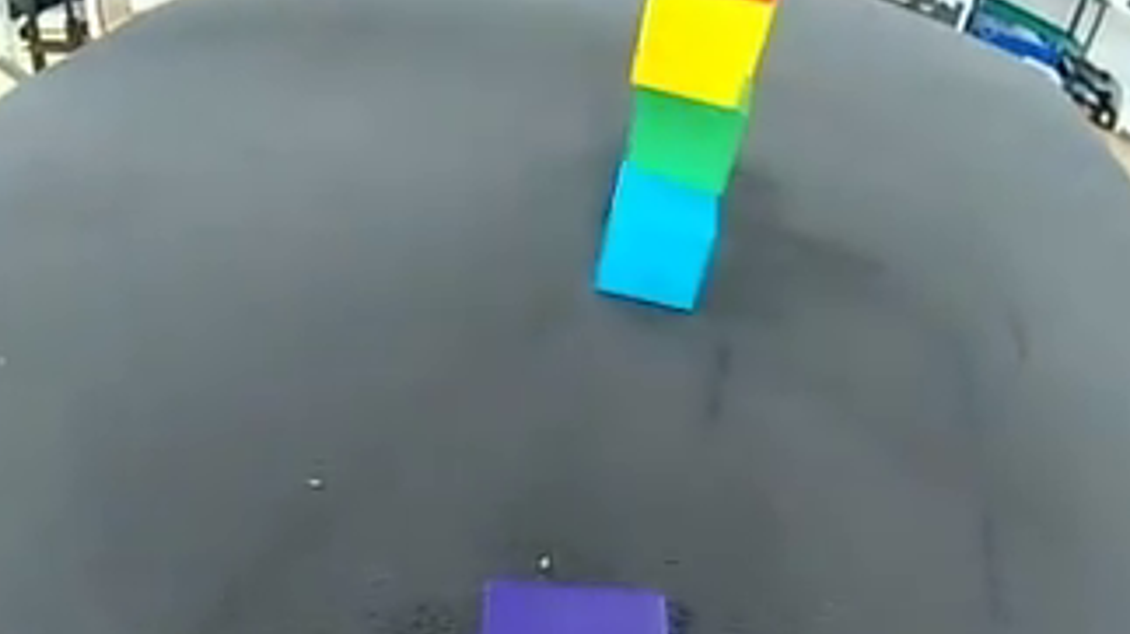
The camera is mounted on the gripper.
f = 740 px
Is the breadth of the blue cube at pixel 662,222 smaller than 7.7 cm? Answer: yes
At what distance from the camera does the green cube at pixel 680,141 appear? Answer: Depth: 19.7 cm.
